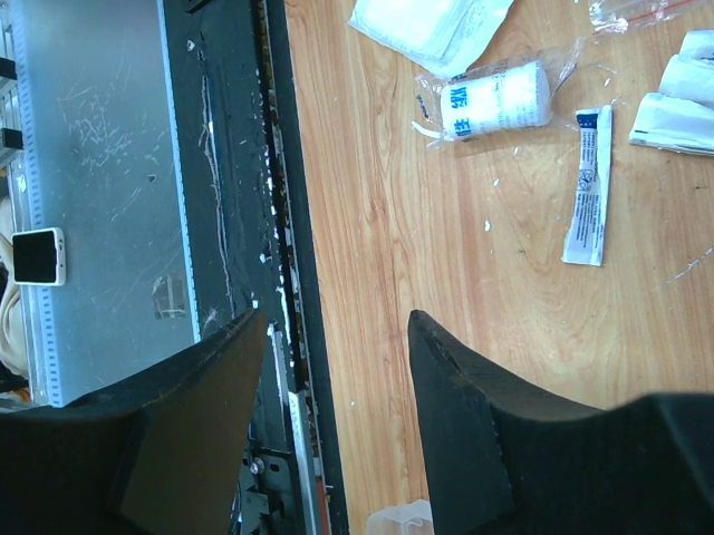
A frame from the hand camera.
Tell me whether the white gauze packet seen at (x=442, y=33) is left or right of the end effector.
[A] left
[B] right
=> B
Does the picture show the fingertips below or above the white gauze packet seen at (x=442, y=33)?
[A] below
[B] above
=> A
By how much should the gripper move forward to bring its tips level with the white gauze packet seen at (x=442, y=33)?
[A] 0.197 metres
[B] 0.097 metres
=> A
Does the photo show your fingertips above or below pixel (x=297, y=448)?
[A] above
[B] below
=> A
